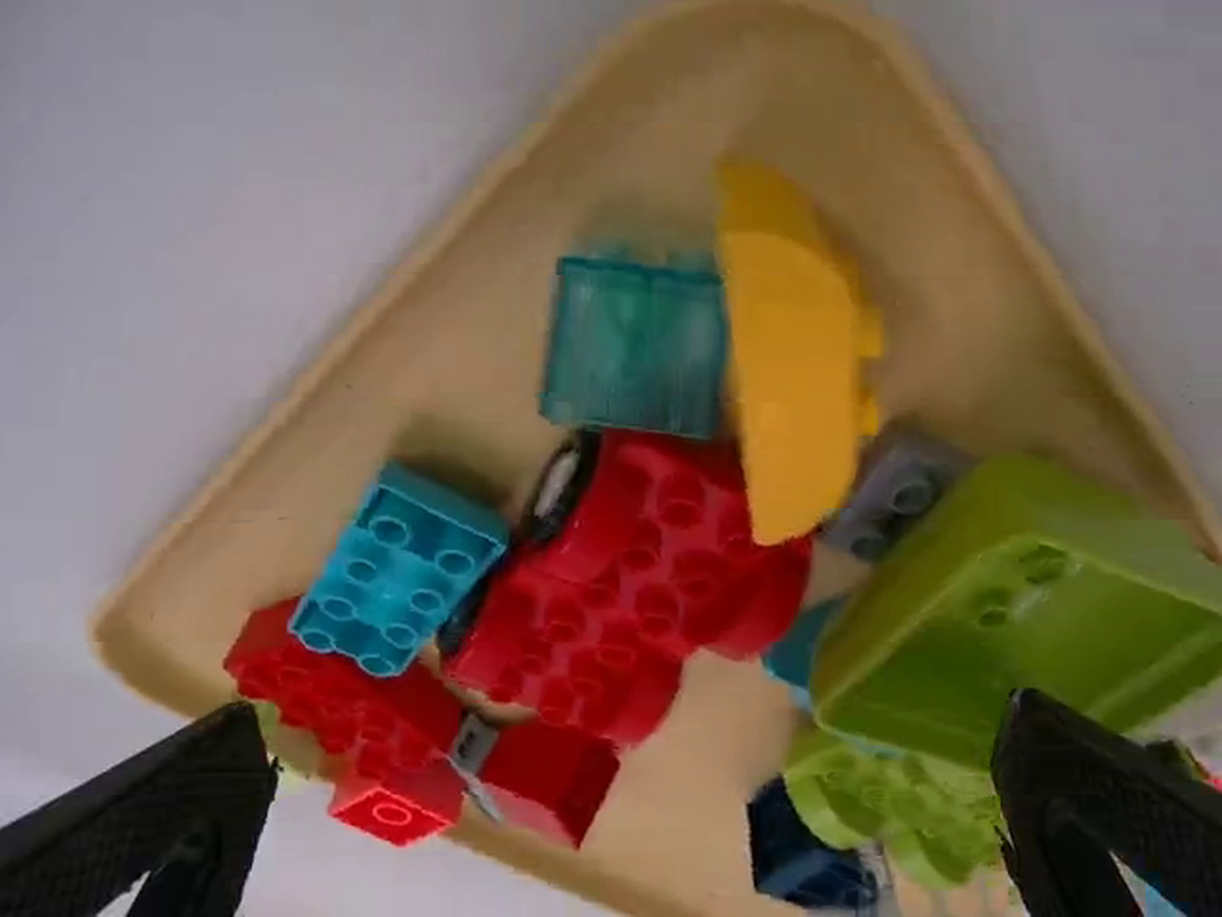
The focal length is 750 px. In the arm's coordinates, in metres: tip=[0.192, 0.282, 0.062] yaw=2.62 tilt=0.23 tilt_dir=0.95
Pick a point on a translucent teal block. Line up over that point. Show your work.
Translucent teal block: pixel (634, 346)
Going straight down, the gripper lands at: (636, 432)
Gap right in the picture ≈ -0.001 m
Gap up in the picture ≈ 0.017 m
Picture right, in the arm's axes = (cos(yaw), sin(yaw)) = (cos(2.62), sin(2.62)) = (-0.867, 0.498)
Picture up, in the arm's axes = (-sin(yaw), cos(yaw)) = (-0.498, -0.867)
Move = gap right · picture right + gap up · picture up = -0.001 · (-0.867, 0.498) + 0.017 · (-0.498, -0.867) = (-0.008, -0.015) m
Target = tip + move = (0.192, 0.282) + (-0.008, -0.015) = (0.184, 0.267) m
Length of the move = √((-0.008)² + (-0.015)²) = 0.017 m
Lined up before the move (within 0.02 m)? 0.017 < 0.02, so yes
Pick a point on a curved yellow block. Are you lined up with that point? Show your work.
Curved yellow block: pixel (787, 365)
Going straight down, the gripper lands at: (636, 432)
Gap right in the picture ≈ 0.025 m
Gap up in the picture ≈ 0.020 m
Picture right, in the arm's axes = (cos(yaw), sin(yaw)) = (cos(2.62), sin(2.62)) = (-0.867, 0.498)
Picture up, in the arm's axes = (-sin(yaw), cos(yaw)) = (-0.498, -0.867)
Move = gap right · picture right + gap up · picture up = 0.025 · (-0.867, 0.498) + 0.020 · (-0.498, -0.867) = (-0.032, -0.005) m
Target = tip + move = (0.192, 0.282) + (-0.032, -0.005) = (0.160, 0.277) m
Length of the move = √((-0.032)² + (-0.005)²) = 0.032 m
Lined up (within 0.02 m)? 0.032 ≥ 0.02, so no
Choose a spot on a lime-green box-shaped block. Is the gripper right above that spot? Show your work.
Lime-green box-shaped block: pixel (1024, 612)
Going straight down, the gripper lands at: (636, 432)
Gap right in the picture ≈ 0.089 m
Gap up in the picture ≈ -0.047 m
Picture right, in the arm's axes = (cos(yaw), sin(yaw)) = (cos(2.62), sin(2.62)) = (-0.867, 0.498)
Picture up, in the arm's axes = (-sin(yaw), cos(yaw)) = (-0.498, -0.867)
Move = gap right · picture right + gap up · picture up = 0.089 · (-0.867, 0.498) + (-0.047) · (-0.498, -0.867) = (-0.054, 0.085) m
Target = tip + move = (0.192, 0.282) + (-0.054, 0.085) = (0.138, 0.367) m
Length of the move = √((-0.054)² + 0.085²) = 0.101 m
Lined up (within 0.02 m)? 0.101 ≥ 0.02, so no
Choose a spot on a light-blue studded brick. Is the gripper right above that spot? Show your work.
Light-blue studded brick: pixel (398, 568)
Going straight down, the gripper lands at: (636, 432)
Gap right in the picture ≈ -0.057 m
Gap up in the picture ≈ -0.045 m
Picture right, in the arm's axes = (cos(yaw), sin(yaw)) = (cos(2.62), sin(2.62)) = (-0.867, 0.498)
Picture up, in the arm's axes = (-sin(yaw), cos(yaw)) = (-0.498, -0.867)
Move = gap right · picture right + gap up · picture up = -0.057 · (-0.867, 0.498) + (-0.045) · (-0.498, -0.867) = (0.072, 0.011) m
Target = tip + move = (0.192, 0.282) + (0.072, 0.011) = (0.264, 0.293) m
Length of the move = √(0.072² + 0.011²) = 0.073 m
Lined up (within 0.02 m)? 0.073 ≥ 0.02, so no
